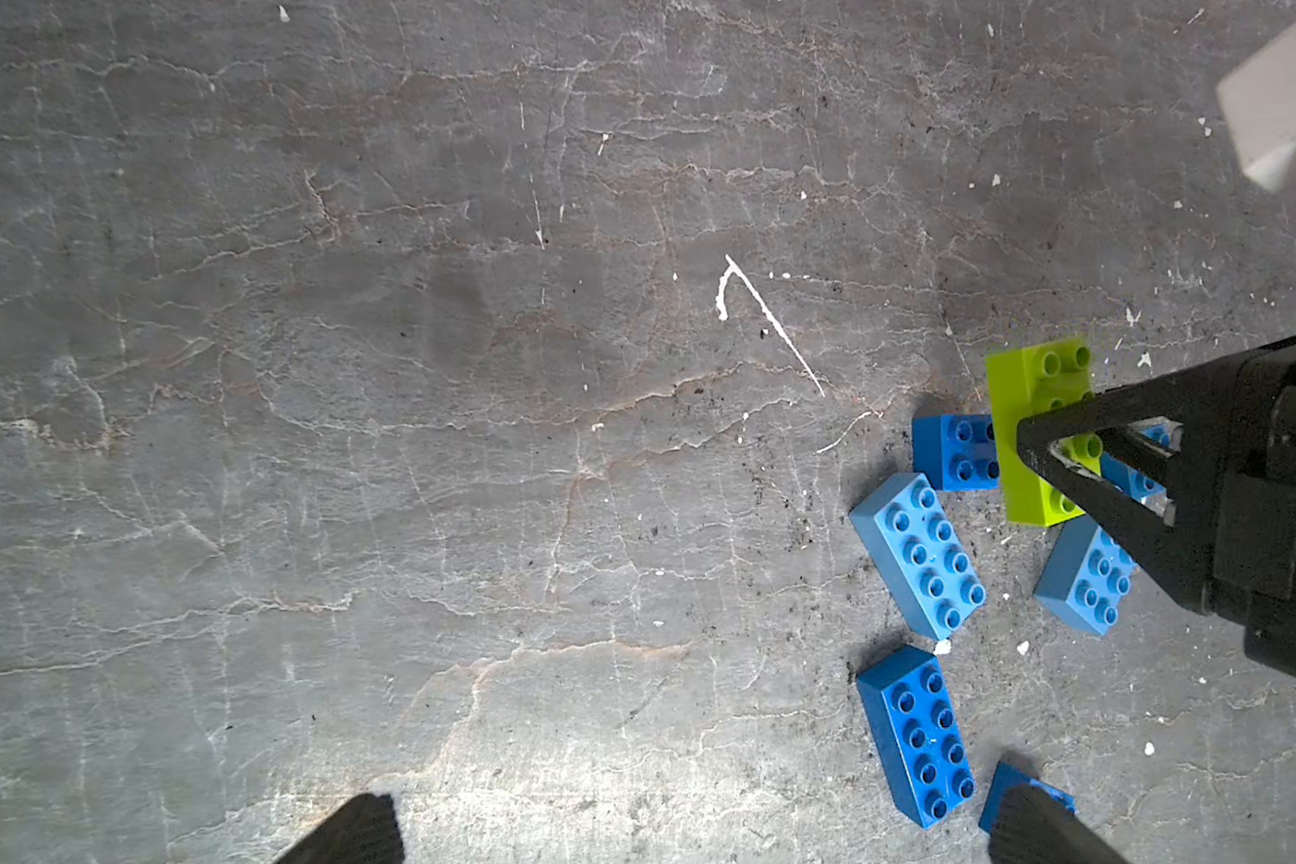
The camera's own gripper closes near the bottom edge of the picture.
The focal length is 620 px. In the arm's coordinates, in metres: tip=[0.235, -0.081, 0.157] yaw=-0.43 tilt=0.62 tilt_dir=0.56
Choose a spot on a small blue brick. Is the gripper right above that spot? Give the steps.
Small blue brick: pixel (902, 688)
Spot straight below the gripper: (551, 644)
Offset right in the image ≈ 0.142 m
Offset up in the image ≈ -0.024 m
Image right, in the arm's axes = (cos(yaw), sin(yaw)) = (cos(-0.43), sin(-0.43)) = (0.909, -0.417)
Image up, in the arm's axes = (-sin(yaw), cos(yaw)) = (0.417, 0.909)
Move = offset right · image right + offset up · image up = 0.142 · (0.909, -0.417) + (-0.024) · (0.417, 0.909) = (0.119, -0.081) m
New position = tip + move = (0.235, -0.081) + (0.119, -0.081) = (0.354, -0.162) m
Length of the move = √(0.119² + (-0.081)²) = 0.144 m
Lined up (within 0.02 m)? 0.144 ≥ 0.02, so no
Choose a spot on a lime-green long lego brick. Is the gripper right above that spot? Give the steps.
Lime-green long lego brick: pixel (1038, 377)
Spot straight below the gripper: (551, 644)
Offset right in the image ≈ 0.166 m
Offset up in the image ≈ 0.091 m
Image right, in the arm's axes = (cos(yaw), sin(yaw)) = (cos(-0.43), sin(-0.43)) = (0.909, -0.417)
Image up, in the arm's axes = (-sin(yaw), cos(yaw)) = (0.417, 0.909)
Move = offset right · image right + offset up · image up = 0.166 · (0.909, -0.417) + 0.091 · (0.417, 0.909) = (0.189, 0.013) m
New position = tip + move = (0.235, -0.081) + (0.189, 0.013) = (0.424, -0.068) m
Length of the move = √(0.189² + 0.013²) = 0.189 m
Lined up (within 0.02 m)? 0.189 ≥ 0.02, so no
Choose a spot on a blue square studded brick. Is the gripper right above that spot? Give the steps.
Blue square studded brick: pixel (951, 439)
Spot straight below the gripper: (551, 644)
Offset right in the image ≈ 0.169 m
Offset up in the image ≈ 0.074 m
Image right, in the arm's axes = (cos(yaw), sin(yaw)) = (cos(-0.43), sin(-0.43)) = (0.909, -0.417)
Image up, in the arm's axes = (-sin(yaw), cos(yaw)) = (0.417, 0.909)
Move = offset right · image right + offset up · image up = 0.169 · (0.909, -0.417) + 0.074 · (0.417, 0.909) = (0.184, -0.003) m
New position = tip + move = (0.235, -0.081) + (0.184, -0.003) = (0.419, -0.084) m
Length of the move = √(0.184² + (-0.003)²) = 0.184 m
Lined up (within 0.02 m)? 0.184 ≥ 0.02, so no
